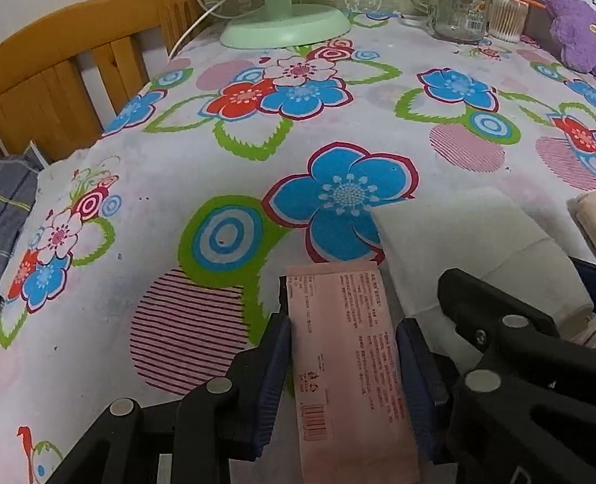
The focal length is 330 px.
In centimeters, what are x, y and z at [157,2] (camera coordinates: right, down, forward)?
(-24.0, -37.4, 39.4)

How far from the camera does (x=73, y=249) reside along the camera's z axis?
0.171 metres

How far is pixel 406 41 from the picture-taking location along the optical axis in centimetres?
33.2

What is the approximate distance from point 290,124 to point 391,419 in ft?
0.629

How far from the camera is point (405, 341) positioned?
3.91 inches

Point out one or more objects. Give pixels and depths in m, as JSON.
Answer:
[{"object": "purple plush toy", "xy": [581, 19], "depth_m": 0.262}, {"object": "tabletop", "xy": [208, 164], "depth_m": 0.202}, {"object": "flat pink packet", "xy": [351, 380], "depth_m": 0.104}]

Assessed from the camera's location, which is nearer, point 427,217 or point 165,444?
point 165,444

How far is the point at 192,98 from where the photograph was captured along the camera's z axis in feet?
0.883

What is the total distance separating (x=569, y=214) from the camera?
0.493ft

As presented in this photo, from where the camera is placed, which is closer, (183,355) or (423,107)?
(183,355)

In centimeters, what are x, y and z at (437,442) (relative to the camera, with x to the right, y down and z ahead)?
(2.9, 4.4, 5.9)

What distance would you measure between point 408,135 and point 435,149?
21 millimetres

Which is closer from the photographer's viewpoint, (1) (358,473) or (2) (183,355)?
(1) (358,473)

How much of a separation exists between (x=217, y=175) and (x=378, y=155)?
0.098 m

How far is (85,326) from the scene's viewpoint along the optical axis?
139mm

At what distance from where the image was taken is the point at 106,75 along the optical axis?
50.5 centimetres

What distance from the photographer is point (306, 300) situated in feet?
0.412

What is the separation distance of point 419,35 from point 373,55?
11.9 cm
